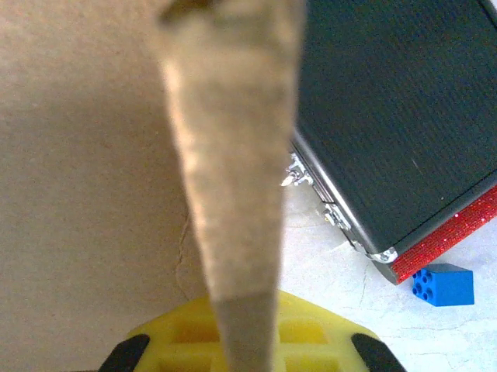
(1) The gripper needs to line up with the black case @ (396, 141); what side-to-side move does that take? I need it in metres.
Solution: right by 0.119 m
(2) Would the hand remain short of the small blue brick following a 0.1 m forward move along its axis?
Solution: yes
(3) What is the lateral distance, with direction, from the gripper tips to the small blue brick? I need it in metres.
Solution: right by 0.183 m
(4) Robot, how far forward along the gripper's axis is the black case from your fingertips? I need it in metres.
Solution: 0.168 m
